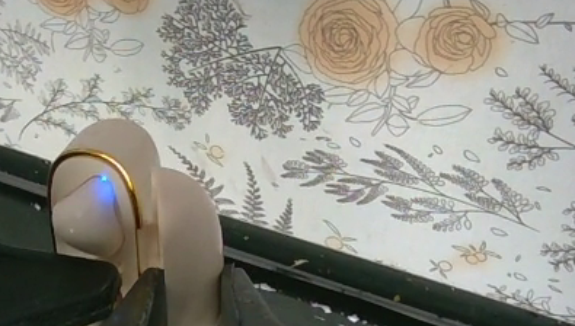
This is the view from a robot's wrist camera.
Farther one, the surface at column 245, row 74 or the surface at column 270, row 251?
the surface at column 270, row 251
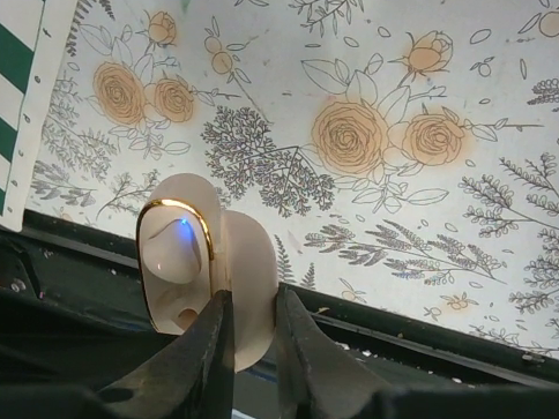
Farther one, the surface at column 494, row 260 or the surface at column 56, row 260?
the surface at column 56, row 260
